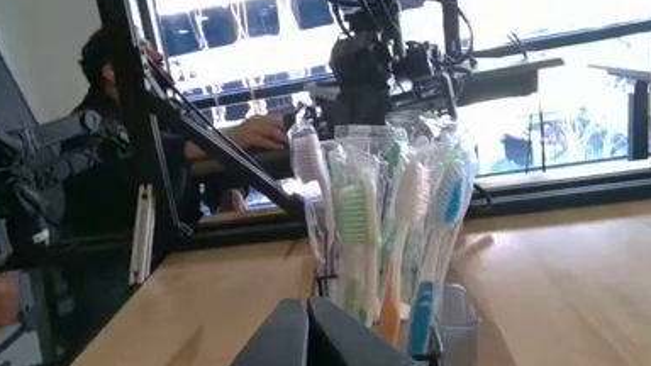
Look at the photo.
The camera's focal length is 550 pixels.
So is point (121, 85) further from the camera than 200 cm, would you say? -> No
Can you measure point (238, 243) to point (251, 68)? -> ~300.1 cm
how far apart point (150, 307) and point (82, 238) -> Somewhere around 31.5 cm.
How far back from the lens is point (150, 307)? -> About 60.0 cm.
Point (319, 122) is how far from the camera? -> The depth is 62.3 cm.
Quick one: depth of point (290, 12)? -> That's 355.2 cm.
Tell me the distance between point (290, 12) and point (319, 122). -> About 310.5 cm, straight-line.
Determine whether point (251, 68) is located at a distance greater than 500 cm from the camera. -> No
